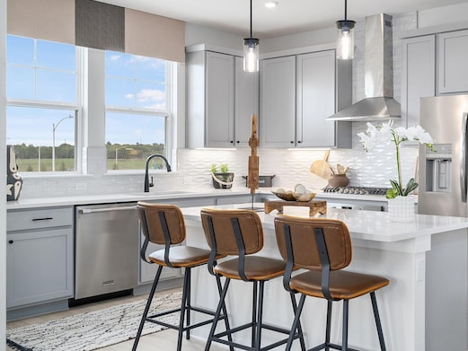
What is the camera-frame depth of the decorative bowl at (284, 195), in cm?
342.0
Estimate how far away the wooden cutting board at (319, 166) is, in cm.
659.0
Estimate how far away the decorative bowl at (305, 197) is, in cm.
337.1
